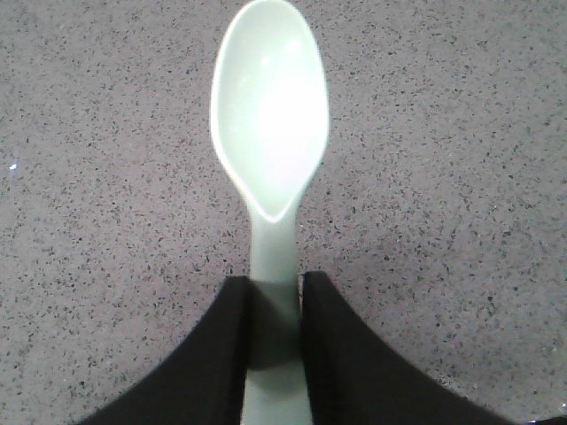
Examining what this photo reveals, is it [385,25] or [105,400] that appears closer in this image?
[105,400]

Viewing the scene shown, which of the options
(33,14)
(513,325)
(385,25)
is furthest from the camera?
(33,14)

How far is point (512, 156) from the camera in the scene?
0.285m

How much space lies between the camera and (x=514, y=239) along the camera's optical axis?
26.5 cm

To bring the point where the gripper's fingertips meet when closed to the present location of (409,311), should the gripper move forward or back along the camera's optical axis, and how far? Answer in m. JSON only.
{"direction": "forward", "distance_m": 0.136}

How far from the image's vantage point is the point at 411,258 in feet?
0.876

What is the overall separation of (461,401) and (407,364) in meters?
0.013

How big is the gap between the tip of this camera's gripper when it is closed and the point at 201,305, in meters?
0.160

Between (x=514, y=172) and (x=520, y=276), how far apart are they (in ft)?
0.219

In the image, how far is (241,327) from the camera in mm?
91

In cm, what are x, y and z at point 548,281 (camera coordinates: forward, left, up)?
(25.5, -15.8, -5.0)

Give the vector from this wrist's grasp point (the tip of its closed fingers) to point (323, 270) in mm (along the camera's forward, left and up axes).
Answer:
(149, -31, -16)

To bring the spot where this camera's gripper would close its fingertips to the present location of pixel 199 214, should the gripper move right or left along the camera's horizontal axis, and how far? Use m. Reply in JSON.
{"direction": "left", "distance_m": 0.049}

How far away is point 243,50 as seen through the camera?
0.121 m

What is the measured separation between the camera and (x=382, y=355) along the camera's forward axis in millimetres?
79

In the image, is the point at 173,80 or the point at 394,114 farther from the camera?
the point at 173,80

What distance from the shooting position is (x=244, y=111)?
0.124m

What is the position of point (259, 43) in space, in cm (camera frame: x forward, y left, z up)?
(12.1, 0.4, 4.1)

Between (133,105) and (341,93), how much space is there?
0.504ft

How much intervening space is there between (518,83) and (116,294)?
302 mm

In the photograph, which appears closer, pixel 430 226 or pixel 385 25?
pixel 430 226

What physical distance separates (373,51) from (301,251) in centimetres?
16.0

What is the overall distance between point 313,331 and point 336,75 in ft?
0.832

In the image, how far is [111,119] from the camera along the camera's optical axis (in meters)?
0.326

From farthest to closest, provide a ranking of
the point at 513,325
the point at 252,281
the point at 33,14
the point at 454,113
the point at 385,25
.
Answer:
the point at 33,14
the point at 385,25
the point at 454,113
the point at 513,325
the point at 252,281

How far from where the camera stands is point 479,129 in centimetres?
29.4

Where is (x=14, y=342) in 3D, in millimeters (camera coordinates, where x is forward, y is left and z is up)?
(273, 159, -91)
